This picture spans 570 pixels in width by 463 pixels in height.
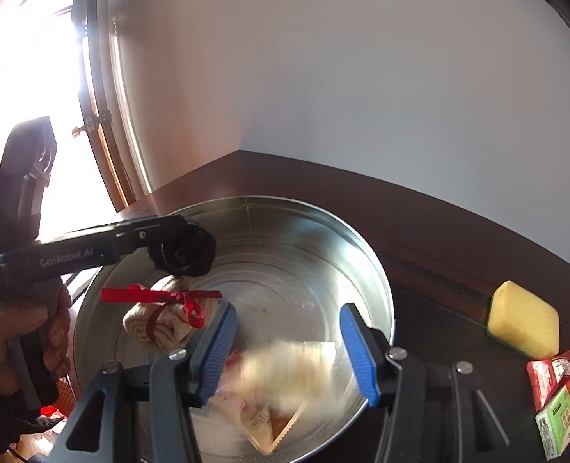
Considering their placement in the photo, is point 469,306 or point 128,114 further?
point 128,114

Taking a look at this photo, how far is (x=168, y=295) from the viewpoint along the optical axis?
18.7cm

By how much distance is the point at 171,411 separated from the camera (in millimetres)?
44

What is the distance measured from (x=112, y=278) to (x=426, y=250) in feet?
1.300

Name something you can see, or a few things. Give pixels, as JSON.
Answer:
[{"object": "red sachet", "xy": [550, 375]}, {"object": "green packet", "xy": [556, 426]}, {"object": "yellow sponge", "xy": [525, 320]}, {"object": "blurred snack packet", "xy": [277, 382]}]

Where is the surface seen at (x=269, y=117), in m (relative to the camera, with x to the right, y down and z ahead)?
(-0.035, -0.263, 0.512)

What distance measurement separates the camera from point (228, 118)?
1.930 ft

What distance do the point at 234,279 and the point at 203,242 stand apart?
6.0 cm

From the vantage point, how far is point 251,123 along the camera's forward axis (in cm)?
55.2

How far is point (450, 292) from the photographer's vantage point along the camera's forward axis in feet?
0.794

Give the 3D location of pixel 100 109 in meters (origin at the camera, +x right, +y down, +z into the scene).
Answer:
(-0.931, -0.645, 0.842)

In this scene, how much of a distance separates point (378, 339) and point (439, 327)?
0.579 feet

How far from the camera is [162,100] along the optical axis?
0.712 meters

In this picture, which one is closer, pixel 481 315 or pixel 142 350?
pixel 142 350

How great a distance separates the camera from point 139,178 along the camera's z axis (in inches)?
43.62

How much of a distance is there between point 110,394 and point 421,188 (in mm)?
479

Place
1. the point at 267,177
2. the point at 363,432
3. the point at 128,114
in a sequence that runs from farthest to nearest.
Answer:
1. the point at 128,114
2. the point at 267,177
3. the point at 363,432

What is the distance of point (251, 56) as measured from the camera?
1.433 feet
